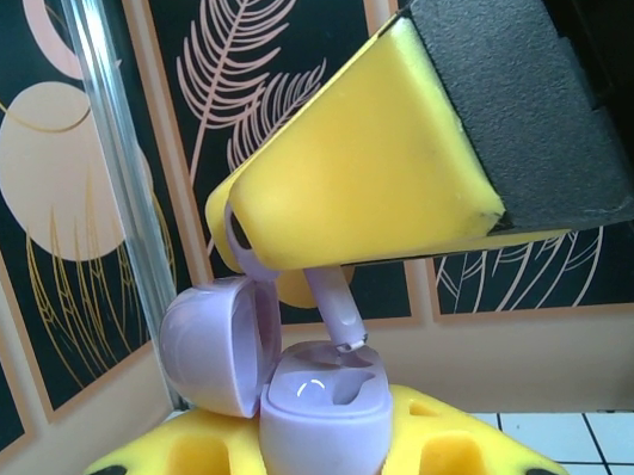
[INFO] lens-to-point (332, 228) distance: 7cm
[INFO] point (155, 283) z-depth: 78cm
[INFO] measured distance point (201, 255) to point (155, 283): 9cm
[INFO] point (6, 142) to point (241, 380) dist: 64cm
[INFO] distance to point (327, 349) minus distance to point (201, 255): -68cm
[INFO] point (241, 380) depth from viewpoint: 7cm
